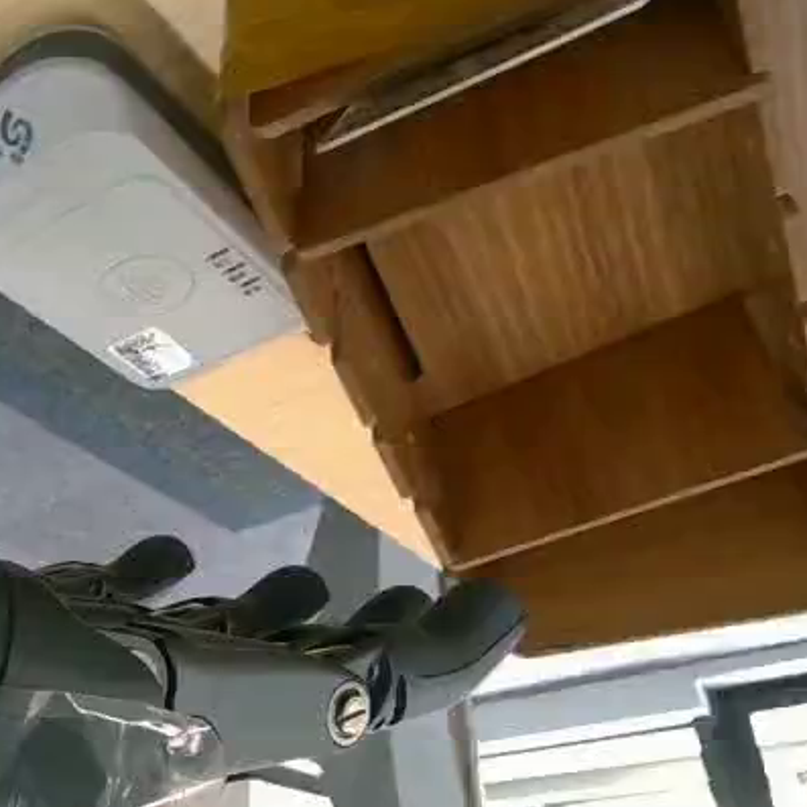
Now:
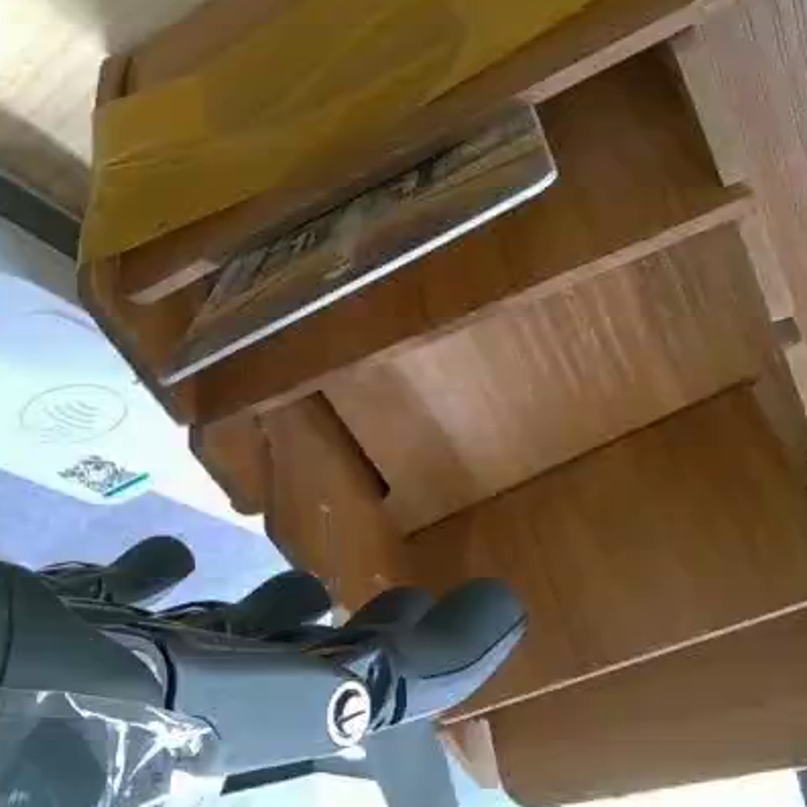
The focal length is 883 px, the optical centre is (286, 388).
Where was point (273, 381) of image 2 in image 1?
[366, 211]
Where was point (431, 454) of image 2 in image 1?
[460, 337]
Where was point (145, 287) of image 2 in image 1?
[272, 121]
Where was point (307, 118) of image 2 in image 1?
out of view
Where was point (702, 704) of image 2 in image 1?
[676, 570]
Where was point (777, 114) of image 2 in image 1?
[790, 53]
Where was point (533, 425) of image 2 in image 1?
[555, 320]
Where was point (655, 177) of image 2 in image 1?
[694, 65]
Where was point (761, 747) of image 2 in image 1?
[723, 603]
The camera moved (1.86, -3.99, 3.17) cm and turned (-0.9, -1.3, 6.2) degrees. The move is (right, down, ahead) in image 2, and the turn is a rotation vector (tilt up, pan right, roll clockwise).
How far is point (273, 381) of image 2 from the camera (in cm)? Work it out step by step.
Match in image 1: (366, 211)
Lens distortion: small
Corrected for the turn = (366, 211) rotated by (0.9, 1.3, -6.2) degrees = (366, 187)
Disparity in y = 187 - 381 = -194 px
Pixels from centre = 187 - 388 = -201 px
Depth = (focal length * move down - pixels from centre * move ahead) / disparity = (883 * (-3.99) - (-201) * 3.17) / (-194) = (-3523.17 - (-637.17)) / (-194) = -2886 / (-194) = 14.9 cm
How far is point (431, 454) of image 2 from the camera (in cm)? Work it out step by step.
Match in image 1: (460, 337)
Lens distortion: small
Corrected for the turn = (460, 337) rotated by (0.9, 1.3, -6.2) degrees = (474, 303)
Disparity in y = 303 - 454 = -151 px
Pixels from centre = 303 - 388 = -85 px
Depth = (focal length * move down - pixels from centre * move ahead) / disparity = (883 * (-3.99) - (-85) * 3.17) / (-151) = (-3523.17 - (-269.45)) / (-151) = -3253.72 / (-151) = 21.5 cm
